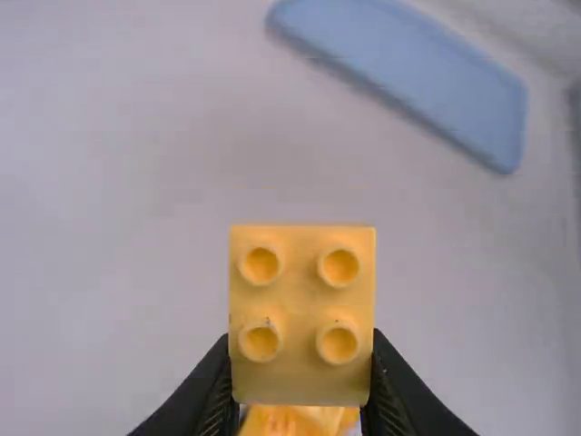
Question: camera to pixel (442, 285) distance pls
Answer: about 32.4 cm

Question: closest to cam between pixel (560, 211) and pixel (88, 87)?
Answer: pixel (88, 87)

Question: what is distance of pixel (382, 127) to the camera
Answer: about 43.1 cm

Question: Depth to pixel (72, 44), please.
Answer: about 33.4 cm

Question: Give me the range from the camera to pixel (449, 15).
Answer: about 59.9 cm

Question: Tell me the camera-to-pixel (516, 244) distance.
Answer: about 39.5 cm

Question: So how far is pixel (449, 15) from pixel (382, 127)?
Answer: about 33.0 cm

